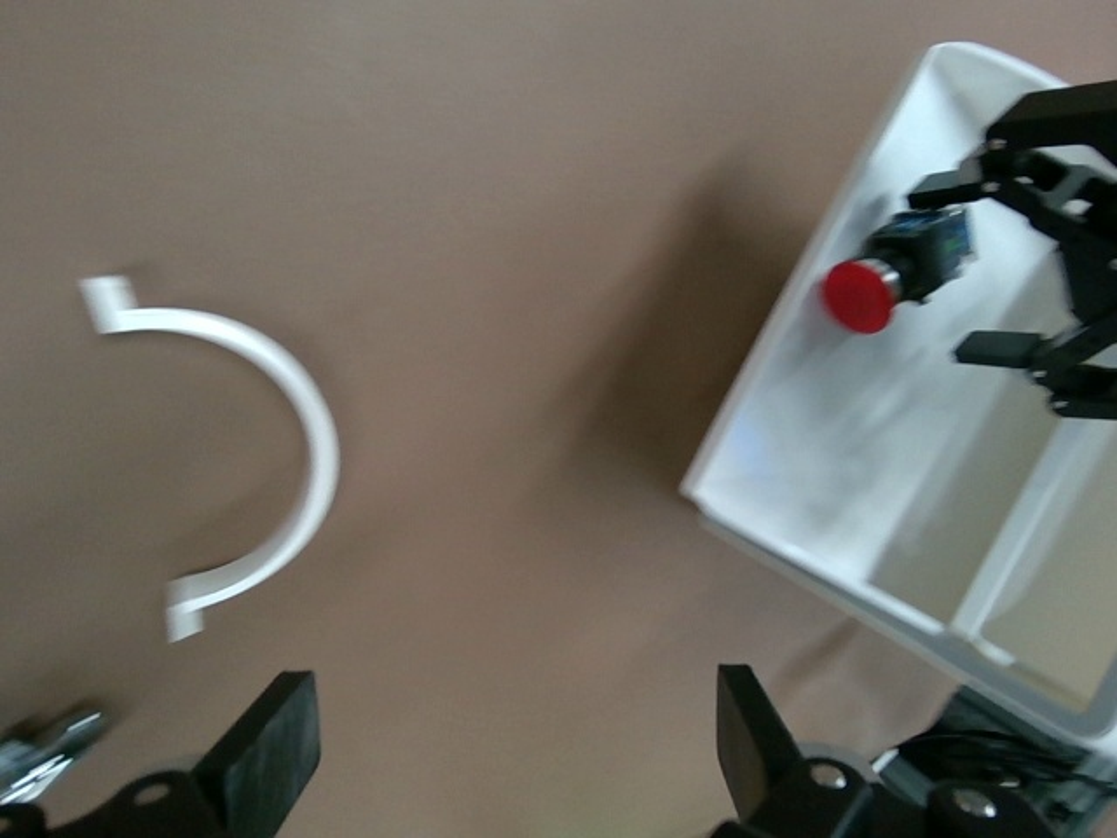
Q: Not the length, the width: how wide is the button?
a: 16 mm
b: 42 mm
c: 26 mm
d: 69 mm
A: b
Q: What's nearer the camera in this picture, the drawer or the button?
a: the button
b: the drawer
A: a
